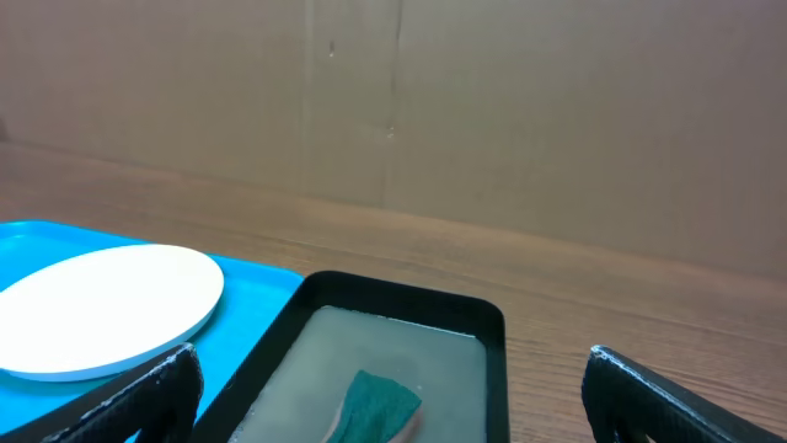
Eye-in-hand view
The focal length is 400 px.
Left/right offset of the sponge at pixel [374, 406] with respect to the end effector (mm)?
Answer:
Left: 12 mm
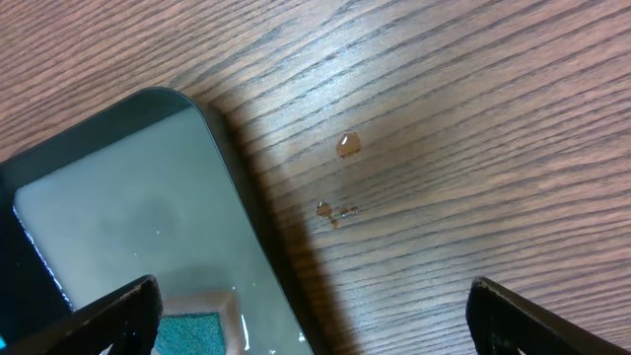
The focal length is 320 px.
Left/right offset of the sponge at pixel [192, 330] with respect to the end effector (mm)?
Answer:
Left: 73 mm
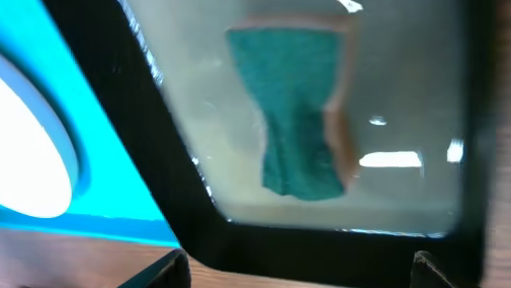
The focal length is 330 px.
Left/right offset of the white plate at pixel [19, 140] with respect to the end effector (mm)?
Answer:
Left: 243 mm
